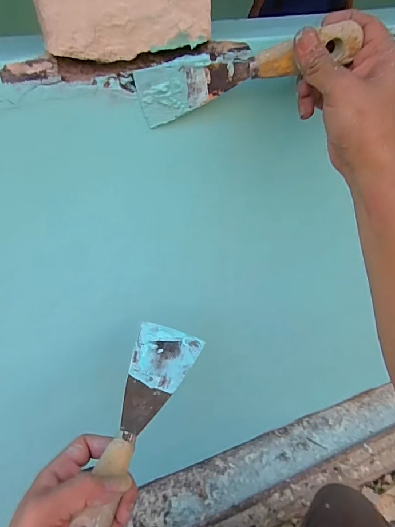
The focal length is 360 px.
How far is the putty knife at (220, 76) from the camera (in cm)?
28.8
